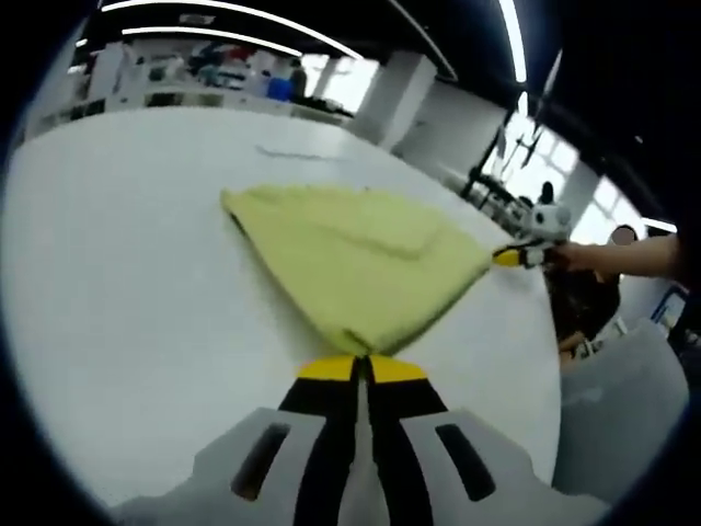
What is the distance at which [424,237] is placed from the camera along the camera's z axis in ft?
0.96

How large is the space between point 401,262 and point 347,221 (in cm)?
6.7

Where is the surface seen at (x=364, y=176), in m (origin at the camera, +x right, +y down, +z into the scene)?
(0.008, -0.166, 0.464)

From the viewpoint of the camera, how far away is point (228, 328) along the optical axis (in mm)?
110

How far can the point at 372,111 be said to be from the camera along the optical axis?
12.679 feet

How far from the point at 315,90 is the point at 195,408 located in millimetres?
6380

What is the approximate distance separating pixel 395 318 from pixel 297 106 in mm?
2615

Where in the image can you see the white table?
(121,285)

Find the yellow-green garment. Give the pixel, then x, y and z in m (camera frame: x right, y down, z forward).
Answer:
(351, 258), at (-0.007, 0.001, 0.187)

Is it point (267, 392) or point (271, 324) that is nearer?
point (267, 392)

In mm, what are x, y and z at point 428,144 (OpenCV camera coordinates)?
(1446, -2382, 4354)

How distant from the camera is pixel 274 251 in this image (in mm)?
159

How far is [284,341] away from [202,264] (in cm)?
7.9

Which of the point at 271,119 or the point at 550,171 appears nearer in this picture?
the point at 271,119

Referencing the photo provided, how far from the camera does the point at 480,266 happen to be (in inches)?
12.60

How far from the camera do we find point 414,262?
230mm

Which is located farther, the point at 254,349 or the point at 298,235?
the point at 298,235

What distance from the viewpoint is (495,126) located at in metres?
3.55

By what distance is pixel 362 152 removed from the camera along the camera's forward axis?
703 mm
